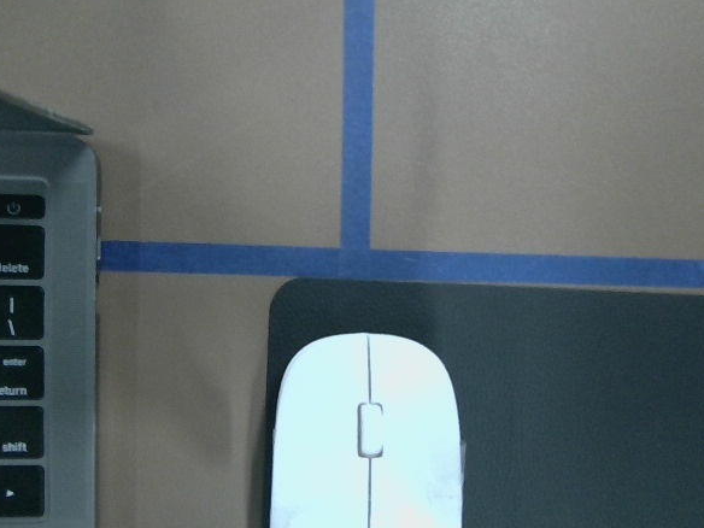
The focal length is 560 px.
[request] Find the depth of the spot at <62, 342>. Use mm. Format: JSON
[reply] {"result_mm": 175}
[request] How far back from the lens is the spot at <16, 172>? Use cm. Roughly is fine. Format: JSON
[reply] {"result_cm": 17}
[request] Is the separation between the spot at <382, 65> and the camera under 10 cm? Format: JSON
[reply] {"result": false}
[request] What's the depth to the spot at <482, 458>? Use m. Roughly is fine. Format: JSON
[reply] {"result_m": 0.19}
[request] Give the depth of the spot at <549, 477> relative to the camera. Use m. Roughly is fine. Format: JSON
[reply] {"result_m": 0.20}
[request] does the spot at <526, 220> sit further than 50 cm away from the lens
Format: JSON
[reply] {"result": false}
